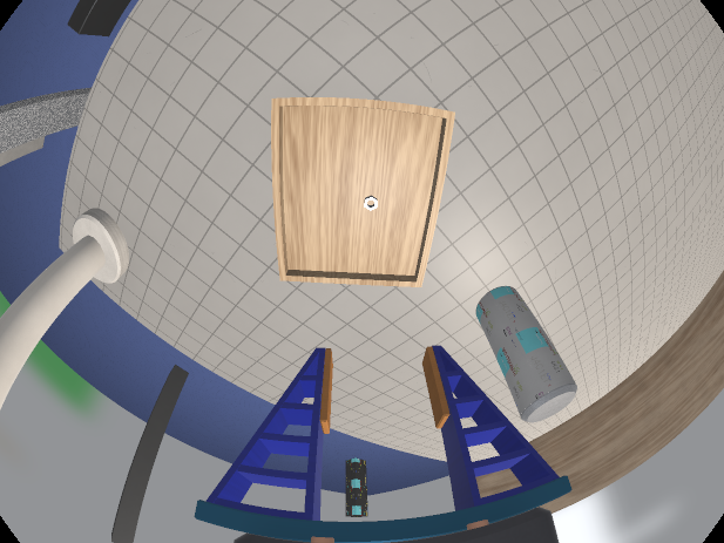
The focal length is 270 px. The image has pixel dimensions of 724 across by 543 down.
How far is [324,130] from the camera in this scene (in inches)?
6.83

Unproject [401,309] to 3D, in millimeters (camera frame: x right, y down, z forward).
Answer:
(40, 38, 269)

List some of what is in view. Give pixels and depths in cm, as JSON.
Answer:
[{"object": "nut", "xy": [370, 206], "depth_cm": 20.3}, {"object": "tray", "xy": [351, 170], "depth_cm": 19.1}, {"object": "can", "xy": [525, 355], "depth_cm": 18.4}]

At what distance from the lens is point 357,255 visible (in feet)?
0.755

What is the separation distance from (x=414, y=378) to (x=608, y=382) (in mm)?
593

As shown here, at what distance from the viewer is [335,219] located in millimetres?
212

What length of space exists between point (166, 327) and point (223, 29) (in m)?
0.335

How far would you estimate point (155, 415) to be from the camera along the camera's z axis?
4.316ft

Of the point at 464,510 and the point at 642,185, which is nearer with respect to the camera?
the point at 464,510

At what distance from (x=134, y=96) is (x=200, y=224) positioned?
0.140 m

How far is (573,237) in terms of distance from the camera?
0.741 feet

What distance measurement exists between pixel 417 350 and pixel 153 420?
2030 mm

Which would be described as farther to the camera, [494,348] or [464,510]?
[494,348]

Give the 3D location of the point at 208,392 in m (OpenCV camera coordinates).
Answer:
(-1.323, 1.038, 1.910)

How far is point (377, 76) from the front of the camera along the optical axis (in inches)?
6.09

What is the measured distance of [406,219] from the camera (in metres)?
0.213

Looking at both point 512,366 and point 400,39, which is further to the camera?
point 512,366

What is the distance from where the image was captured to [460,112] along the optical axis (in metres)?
0.168
